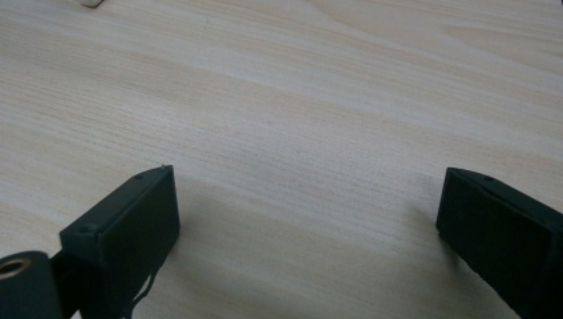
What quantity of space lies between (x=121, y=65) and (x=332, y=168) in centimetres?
10.8

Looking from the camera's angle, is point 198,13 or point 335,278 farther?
point 198,13

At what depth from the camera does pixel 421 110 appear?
121 mm

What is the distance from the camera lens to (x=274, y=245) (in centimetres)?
9.5

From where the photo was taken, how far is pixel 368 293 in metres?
0.09

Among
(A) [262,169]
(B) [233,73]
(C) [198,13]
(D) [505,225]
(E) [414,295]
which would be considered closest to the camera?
(D) [505,225]

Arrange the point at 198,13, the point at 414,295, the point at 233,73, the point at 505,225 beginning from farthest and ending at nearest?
the point at 198,13, the point at 233,73, the point at 414,295, the point at 505,225

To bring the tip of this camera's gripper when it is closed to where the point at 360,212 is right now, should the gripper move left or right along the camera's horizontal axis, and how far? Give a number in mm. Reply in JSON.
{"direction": "right", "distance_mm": 19}

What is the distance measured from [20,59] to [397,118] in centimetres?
17.5

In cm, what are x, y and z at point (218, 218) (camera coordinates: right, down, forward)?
(-2.2, 2.1, 10.0)

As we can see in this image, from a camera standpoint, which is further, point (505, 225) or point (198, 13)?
point (198, 13)

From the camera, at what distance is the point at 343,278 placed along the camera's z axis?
0.09 meters

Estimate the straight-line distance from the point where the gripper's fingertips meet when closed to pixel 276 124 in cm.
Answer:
2.4

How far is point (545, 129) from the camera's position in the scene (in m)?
0.12

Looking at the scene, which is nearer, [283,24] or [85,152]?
[85,152]

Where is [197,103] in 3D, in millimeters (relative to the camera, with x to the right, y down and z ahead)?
(-36, -24, 123)

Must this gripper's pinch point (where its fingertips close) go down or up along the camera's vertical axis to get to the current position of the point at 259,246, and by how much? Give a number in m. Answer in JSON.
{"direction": "down", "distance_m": 0.022}

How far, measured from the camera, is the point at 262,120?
119 millimetres

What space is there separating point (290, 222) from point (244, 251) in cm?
1.8

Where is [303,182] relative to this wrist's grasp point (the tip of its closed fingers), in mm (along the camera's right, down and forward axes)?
(-1, 2, -7)

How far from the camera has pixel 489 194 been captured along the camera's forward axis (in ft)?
0.22

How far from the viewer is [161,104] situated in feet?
0.40

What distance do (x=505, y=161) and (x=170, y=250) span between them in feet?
0.41

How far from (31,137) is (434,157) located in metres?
0.16

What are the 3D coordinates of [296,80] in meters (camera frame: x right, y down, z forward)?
(0.007, -0.035, 0.129)

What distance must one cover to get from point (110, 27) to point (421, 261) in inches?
6.89

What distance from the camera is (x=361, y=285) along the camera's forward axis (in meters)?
0.09
